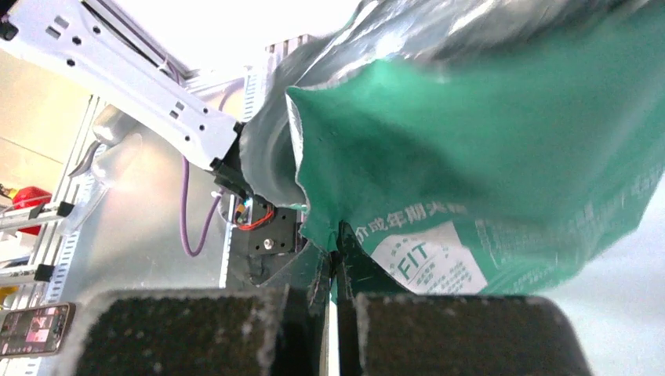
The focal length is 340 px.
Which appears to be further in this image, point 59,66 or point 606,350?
point 606,350

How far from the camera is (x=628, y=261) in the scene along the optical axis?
339mm

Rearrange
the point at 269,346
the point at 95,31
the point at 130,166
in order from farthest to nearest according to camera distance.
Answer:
the point at 130,166
the point at 95,31
the point at 269,346

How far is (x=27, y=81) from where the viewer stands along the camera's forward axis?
101.8 cm

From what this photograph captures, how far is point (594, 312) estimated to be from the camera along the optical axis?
332 millimetres

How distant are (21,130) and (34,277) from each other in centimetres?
91.1

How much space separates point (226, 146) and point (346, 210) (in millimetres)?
270

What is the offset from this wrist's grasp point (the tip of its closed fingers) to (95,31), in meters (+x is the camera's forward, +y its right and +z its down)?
(0.141, -0.208, -0.154)

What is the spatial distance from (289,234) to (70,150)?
2.059 feet

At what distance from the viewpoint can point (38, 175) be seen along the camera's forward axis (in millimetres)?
1414

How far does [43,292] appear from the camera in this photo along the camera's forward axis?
60.9cm

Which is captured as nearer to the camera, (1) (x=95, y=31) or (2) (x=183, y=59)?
(1) (x=95, y=31)

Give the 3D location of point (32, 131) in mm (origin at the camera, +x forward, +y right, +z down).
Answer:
(1201, -1089, -207)

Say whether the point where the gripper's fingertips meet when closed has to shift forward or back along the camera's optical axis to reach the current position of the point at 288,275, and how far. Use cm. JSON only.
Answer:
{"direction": "back", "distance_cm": 6.3}

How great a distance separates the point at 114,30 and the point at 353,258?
69.6 cm

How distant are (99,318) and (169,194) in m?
0.624

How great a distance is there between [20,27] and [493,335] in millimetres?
367

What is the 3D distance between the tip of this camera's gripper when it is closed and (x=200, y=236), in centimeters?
44.6

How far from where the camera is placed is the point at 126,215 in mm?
615

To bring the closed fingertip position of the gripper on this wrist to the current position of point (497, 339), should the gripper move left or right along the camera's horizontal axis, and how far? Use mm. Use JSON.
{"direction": "right", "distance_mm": 16}

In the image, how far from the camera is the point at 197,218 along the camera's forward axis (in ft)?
1.814

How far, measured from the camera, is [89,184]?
0.681m

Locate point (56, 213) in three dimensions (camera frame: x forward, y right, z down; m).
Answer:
(0.642, -0.537, 0.046)

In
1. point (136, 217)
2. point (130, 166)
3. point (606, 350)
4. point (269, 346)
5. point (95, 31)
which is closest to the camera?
point (269, 346)

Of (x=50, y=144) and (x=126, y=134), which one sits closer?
(x=126, y=134)

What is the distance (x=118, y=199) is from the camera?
639 mm

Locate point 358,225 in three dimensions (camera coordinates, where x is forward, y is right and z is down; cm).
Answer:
(14.7, 1.0, 1.6)
